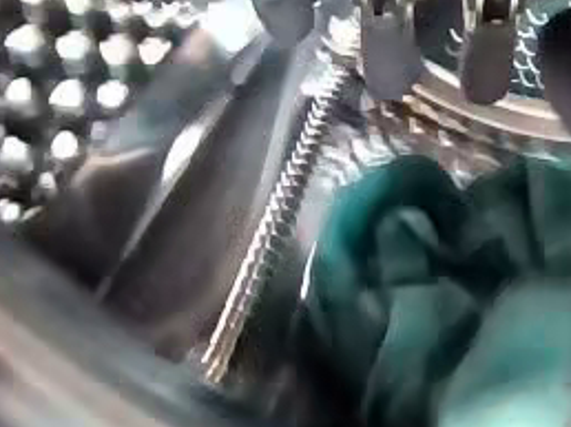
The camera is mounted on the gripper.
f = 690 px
Farther one, the point at (474,76) or the point at (111,47)?

The point at (111,47).

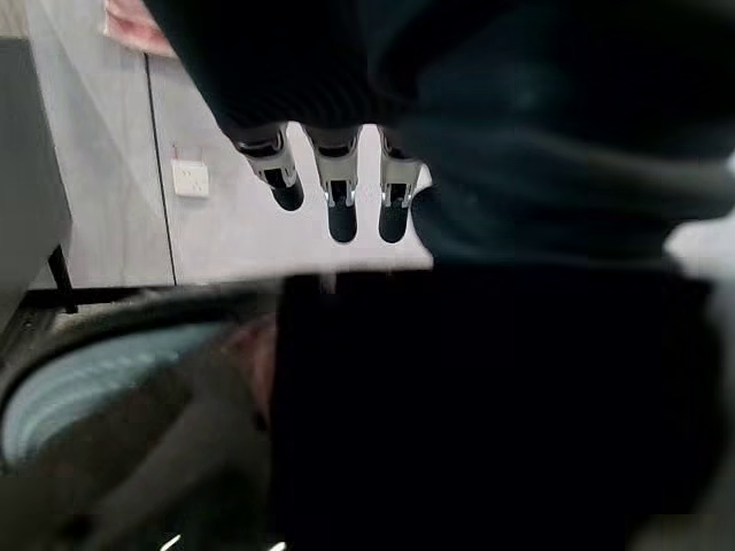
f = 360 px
Farther one, the point at (45,388) or the point at (154,419)?

The point at (45,388).

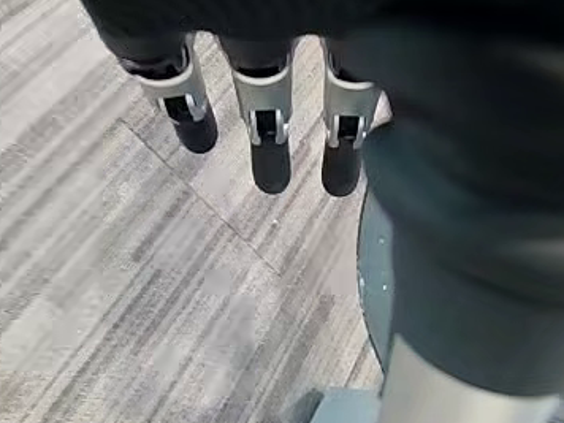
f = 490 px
Farther one, the point at (22,373) or the point at (194,175)?

The point at (194,175).

